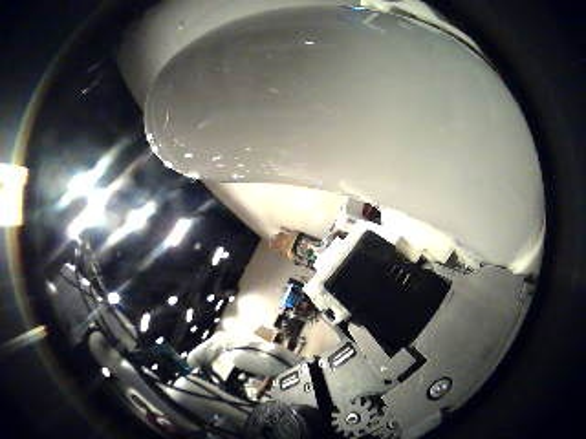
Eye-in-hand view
Query: does the spot at pixel (251,291) exceed 300 cm in distance from the camera
Reply YES or NO.
Result: YES
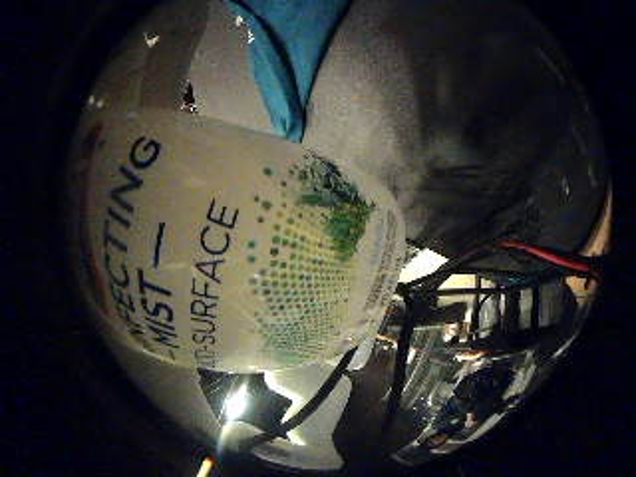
Query: does the spot at pixel (384,148) exceed 11 cm in distance from the camera
Reply YES or NO.
Result: YES
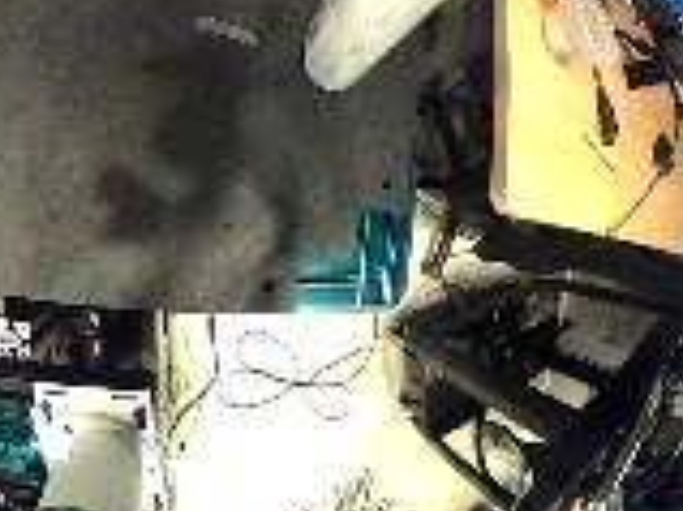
Query: does the spot at pixel (199,289) exceed 50 cm in distance from the camera
Reply YES or NO.
Result: NO
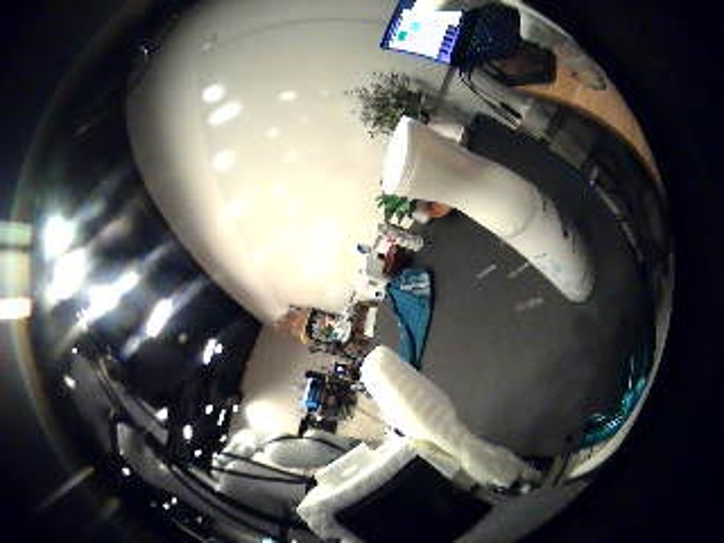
Query: does the spot at pixel (455,173) exceed 5 cm in distance from the camera
Reply YES or NO.
Result: YES
